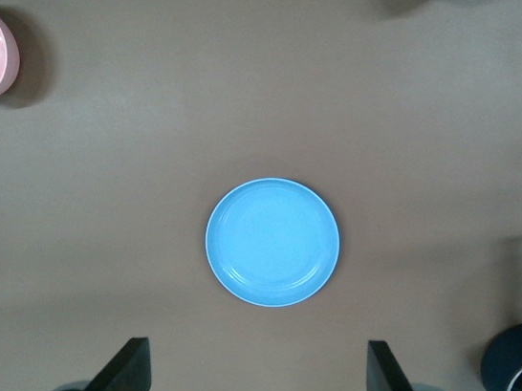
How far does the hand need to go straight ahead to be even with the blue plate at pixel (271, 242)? 15.8 in from the fingertips.
